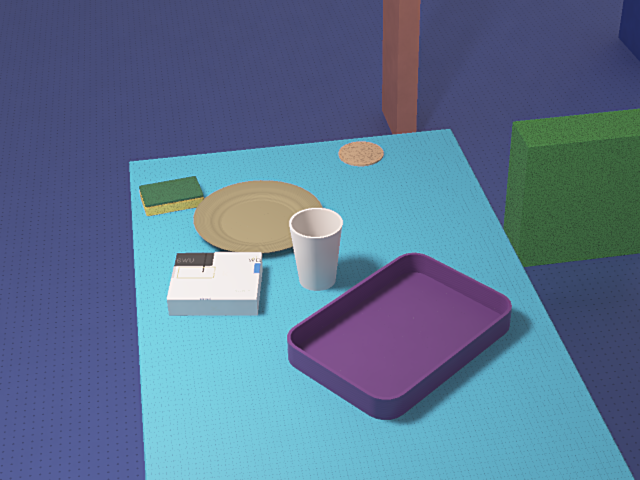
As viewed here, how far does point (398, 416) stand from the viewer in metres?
1.583

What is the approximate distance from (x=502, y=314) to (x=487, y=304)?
0.233ft

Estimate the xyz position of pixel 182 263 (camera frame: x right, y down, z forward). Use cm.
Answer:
(-22.3, 3.8, 183.6)

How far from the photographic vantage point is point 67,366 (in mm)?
2895

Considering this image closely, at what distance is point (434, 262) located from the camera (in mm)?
1818

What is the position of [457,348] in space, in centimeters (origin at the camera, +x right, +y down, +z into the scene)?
(20.6, 16.3, 169.7)

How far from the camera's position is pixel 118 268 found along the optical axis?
10.612ft

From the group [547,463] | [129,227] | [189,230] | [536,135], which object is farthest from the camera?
[129,227]

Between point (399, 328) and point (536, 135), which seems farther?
point (536, 135)

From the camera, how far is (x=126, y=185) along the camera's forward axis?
3.596 meters

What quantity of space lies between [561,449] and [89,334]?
1.743 m

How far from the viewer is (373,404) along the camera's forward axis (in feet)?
5.151

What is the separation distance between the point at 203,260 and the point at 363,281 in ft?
0.879

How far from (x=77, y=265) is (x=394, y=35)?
1234mm

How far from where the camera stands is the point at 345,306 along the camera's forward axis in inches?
69.44

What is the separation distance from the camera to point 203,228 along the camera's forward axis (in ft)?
6.401

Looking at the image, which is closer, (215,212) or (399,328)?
(399,328)
